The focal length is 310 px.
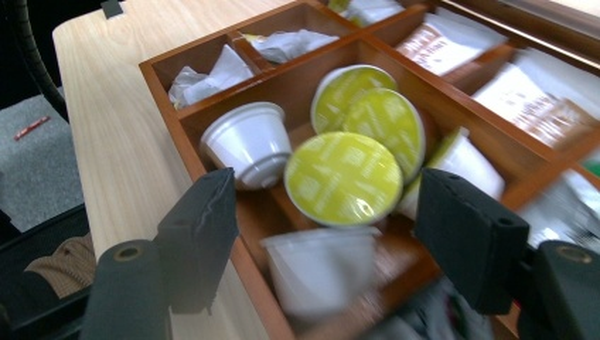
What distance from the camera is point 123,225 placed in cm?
18.7

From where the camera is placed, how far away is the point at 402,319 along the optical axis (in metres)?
0.098

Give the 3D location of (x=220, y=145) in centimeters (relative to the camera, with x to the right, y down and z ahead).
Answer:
(-4.1, -1.2, 15.8)

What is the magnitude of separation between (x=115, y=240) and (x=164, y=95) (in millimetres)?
91

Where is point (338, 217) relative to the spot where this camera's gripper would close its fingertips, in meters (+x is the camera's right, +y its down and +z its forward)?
(0.008, 0.014, 0.019)

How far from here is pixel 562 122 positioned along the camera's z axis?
0.493ft

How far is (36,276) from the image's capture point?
0.820 feet

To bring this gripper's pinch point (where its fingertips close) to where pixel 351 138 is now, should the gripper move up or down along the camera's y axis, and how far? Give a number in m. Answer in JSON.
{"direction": "up", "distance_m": 0.023}

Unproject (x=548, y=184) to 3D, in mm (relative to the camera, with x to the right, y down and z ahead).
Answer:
(95, 6, 116)

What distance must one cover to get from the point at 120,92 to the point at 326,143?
0.685ft

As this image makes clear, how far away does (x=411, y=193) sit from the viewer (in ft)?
0.455

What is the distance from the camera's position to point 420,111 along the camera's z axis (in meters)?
0.165

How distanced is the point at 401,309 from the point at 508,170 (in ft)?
0.283

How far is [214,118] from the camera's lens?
17.1cm

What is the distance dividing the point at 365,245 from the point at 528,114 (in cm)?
11.3

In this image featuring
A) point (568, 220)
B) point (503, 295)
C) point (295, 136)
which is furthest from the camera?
point (295, 136)

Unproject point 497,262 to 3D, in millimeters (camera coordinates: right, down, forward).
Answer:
(43, 20, 66)

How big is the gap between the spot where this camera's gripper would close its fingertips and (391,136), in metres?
0.059

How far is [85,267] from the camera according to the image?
0.817 feet

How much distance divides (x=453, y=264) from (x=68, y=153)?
1394 mm

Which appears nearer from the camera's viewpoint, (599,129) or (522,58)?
(599,129)

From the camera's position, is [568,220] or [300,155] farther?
[300,155]

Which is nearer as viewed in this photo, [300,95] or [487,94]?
[487,94]

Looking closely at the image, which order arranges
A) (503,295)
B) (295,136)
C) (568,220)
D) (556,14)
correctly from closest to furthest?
(503,295)
(568,220)
(556,14)
(295,136)

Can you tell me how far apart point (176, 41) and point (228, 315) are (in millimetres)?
269

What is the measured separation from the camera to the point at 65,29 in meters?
0.350

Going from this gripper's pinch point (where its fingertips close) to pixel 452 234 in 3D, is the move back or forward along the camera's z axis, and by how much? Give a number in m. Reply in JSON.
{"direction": "back", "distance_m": 0.035}
